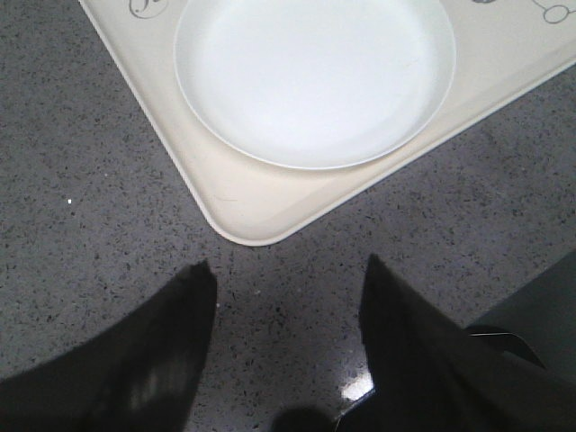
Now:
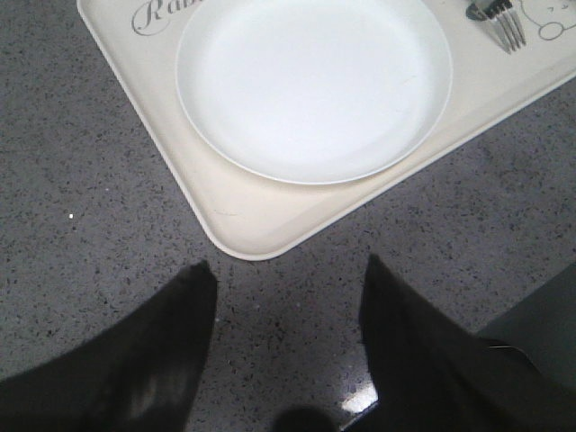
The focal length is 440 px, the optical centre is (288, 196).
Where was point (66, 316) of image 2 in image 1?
[66, 301]
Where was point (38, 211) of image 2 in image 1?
[36, 197]
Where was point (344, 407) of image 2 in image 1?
[345, 391]
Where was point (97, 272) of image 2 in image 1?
[97, 257]
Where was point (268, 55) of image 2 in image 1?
[268, 38]
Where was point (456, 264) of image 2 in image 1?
[458, 249]
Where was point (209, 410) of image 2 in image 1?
[210, 395]
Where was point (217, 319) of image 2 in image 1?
[217, 305]
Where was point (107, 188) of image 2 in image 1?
[106, 173]
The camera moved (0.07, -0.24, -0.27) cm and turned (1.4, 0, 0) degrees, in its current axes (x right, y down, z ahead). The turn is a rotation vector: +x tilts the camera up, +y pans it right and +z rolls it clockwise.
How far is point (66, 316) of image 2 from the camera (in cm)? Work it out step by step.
Match in image 1: (66, 301)
Lens distortion: small
With the camera's turn undone = (66, 301) rotated by (-1.4, 0, 0) degrees = (65, 312)
Disparity in y = 312 - 316 = -4 px, too small to triangulate
Depth by eye: about 25.5 cm
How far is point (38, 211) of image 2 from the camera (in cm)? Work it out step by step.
Match in image 1: (36, 197)
Lens distortion: small
With the camera's turn undone = (36, 197) rotated by (-1.4, 0, 0) degrees = (36, 208)
Disparity in y = 208 - 211 = -3 px, too small to triangulate
Depth by eye: about 28.1 cm
